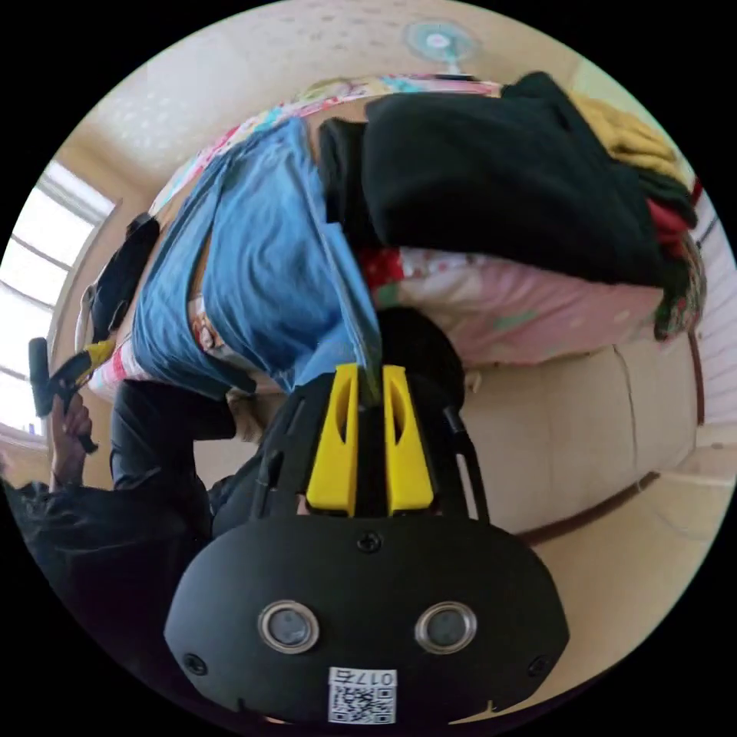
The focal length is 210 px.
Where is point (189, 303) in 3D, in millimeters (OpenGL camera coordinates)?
(-398, 161, -358)

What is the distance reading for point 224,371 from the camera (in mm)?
416

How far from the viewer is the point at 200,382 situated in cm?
46.8

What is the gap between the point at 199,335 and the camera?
1.154 ft

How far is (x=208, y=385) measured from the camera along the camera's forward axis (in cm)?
48.7

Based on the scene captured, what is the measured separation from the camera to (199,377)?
1.489 feet

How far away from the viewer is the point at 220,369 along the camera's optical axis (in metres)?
0.407

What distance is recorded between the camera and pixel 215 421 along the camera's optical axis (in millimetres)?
733

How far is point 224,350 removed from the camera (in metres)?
0.358

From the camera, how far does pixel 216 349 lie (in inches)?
14.14
